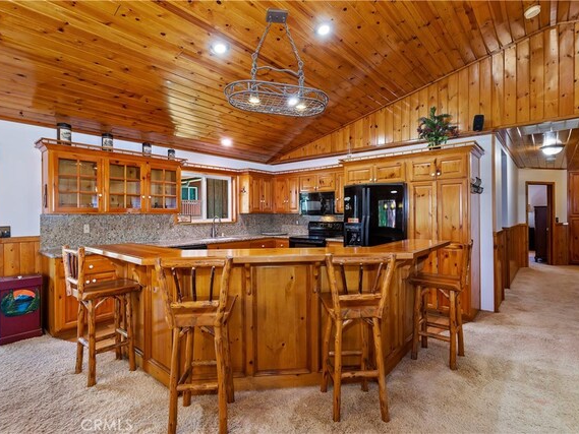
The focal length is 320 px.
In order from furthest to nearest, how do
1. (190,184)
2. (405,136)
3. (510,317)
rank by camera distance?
(190,184) → (405,136) → (510,317)

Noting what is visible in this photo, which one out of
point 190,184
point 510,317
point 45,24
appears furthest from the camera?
point 190,184

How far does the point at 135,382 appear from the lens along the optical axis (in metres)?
2.57

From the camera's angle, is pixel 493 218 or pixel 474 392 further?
pixel 493 218

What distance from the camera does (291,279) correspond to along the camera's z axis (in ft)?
7.97

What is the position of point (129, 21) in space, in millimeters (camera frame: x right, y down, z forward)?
(-1362, -1670, 2750)

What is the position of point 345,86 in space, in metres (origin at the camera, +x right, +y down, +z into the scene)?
(0.77, -1.78, 4.31)

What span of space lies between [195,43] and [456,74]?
3533 millimetres

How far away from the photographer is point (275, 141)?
5669mm

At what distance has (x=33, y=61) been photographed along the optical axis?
9.74ft

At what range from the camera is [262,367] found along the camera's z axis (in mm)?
2443

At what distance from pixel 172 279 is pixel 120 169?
8.62 ft

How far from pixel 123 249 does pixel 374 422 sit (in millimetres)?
2370

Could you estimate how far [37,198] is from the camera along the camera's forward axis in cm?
388

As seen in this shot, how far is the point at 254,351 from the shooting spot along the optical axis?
2.43 metres

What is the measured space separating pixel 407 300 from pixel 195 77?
10.7 feet

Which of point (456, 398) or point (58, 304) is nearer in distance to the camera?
point (456, 398)

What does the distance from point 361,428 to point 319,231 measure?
3.98 metres

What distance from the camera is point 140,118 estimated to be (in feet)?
13.6

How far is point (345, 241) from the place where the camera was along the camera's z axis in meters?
4.76

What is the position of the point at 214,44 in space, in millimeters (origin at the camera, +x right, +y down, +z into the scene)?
(-740, -1707, 3153)

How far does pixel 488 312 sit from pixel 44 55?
578 cm

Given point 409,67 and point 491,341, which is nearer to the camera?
point 491,341
